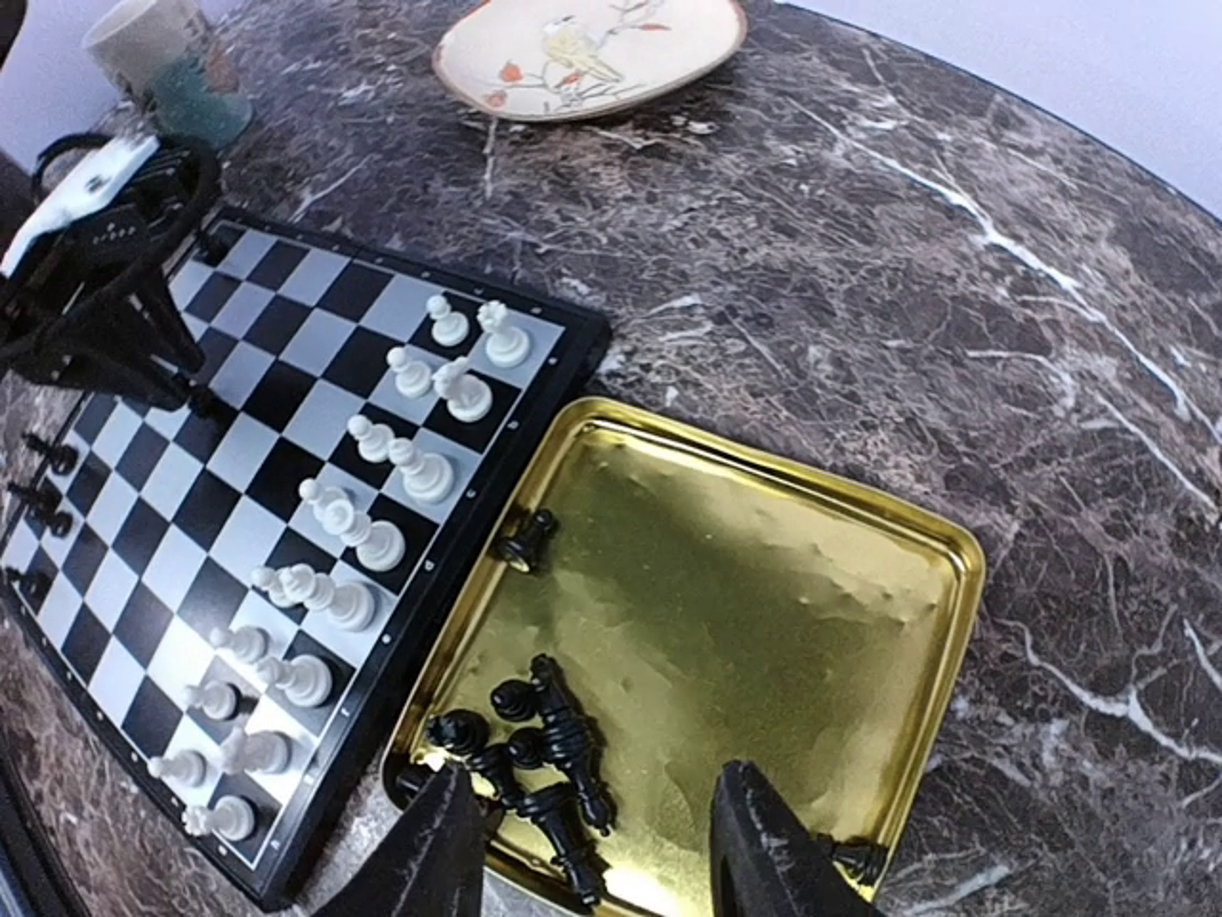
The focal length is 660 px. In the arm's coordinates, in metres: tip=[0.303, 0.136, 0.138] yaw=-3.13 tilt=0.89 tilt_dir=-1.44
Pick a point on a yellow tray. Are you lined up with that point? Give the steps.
Yellow tray: pixel (732, 600)
Where the gripper would land if it went straight down: (651, 765)
Error right in the image ≈ 0.031 m
Error up in the image ≈ 0.058 m
Image right, in the arm's axes = (cos(yaw), sin(yaw)) = (cos(-3.13), sin(-3.13)) = (-1.000, -0.012)
Image up, in the arm's axes = (-sin(yaw), cos(yaw)) = (0.012, -1.000)
Move = error right * image right + error up * image up = 0.031 * (-1.000, -0.012) + 0.058 * (0.012, -1.000) = (-0.030, -0.058) m
Target = tip + move = (0.303, 0.136) + (-0.030, -0.058) = (0.273, 0.078) m
Length of the move = sqrt((-0.030)^2 + (-0.058)^2) = 0.065 m
Lined up (within 0.02 m)? 0.065 >= 0.02, so no
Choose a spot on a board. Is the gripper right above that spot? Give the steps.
Board: pixel (180, 497)
Where the gripper would land if it went straight down: (651, 765)
Error right in the image ≈ -0.215 m
Error up in the image ≈ 0.104 m
Image right, in the arm's axes = (cos(yaw), sin(yaw)) = (cos(-3.13), sin(-3.13)) = (-1.000, -0.012)
Image up, in the arm's axes = (-sin(yaw), cos(yaw)) = (0.012, -1.000)
Move = error right * image right + error up * image up = -0.215 * (-1.000, -0.012) + 0.104 * (0.012, -1.000) = (0.216, -0.101) m
Target = tip + move = (0.303, 0.136) + (0.216, -0.101) = (0.519, 0.035) m
Length of the move = sqrt(0.216^2 + (-0.101)^2) = 0.238 m
Lined up (within 0.02 m)? 0.238 >= 0.02, so no
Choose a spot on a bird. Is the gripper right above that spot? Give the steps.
Bird: pixel (566, 42)
Where the gripper would land if it went straight down: (651, 765)
Error right in the image ≈ -0.036 m
Error up in the image ≈ 0.418 m
Image right, in the arm's axes = (cos(yaw), sin(yaw)) = (cos(-3.13), sin(-3.13)) = (-1.000, -0.012)
Image up, in the arm's axes = (-sin(yaw), cos(yaw)) = (0.012, -1.000)
Move = error right * image right + error up * image up = -0.036 * (-1.000, -0.012) + 0.418 * (0.012, -1.000) = (0.041, -0.418) m
Target = tip + move = (0.303, 0.136) + (0.041, -0.418) = (0.344, -0.282) m
Length of the move = sqrt(0.041^2 + (-0.418)^2) = 0.420 m
Lined up (within 0.02 m)? 0.420 >= 0.02, so no
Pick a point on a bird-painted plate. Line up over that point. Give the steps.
Bird-painted plate: pixel (524, 58)
Where the gripper would land if it went straight down: (651, 765)
Error right in the image ≈ -0.064 m
Error up in the image ≈ 0.407 m
Image right, in the arm's axes = (cos(yaw), sin(yaw)) = (cos(-3.13), sin(-3.13)) = (-1.000, -0.012)
Image up, in the arm's axes = (-sin(yaw), cos(yaw)) = (0.012, -1.000)
Move = error right * image right + error up * image up = -0.064 * (-1.000, -0.012) + 0.407 * (0.012, -1.000) = (0.069, -0.406) m
Target = tip + move = (0.303, 0.136) + (0.069, -0.406) = (0.372, -0.270) m
Length of the move = sqrt(0.069^2 + (-0.406)^2) = 0.412 m
Lined up already (within 0.02 m)? 0.412 >= 0.02, so no
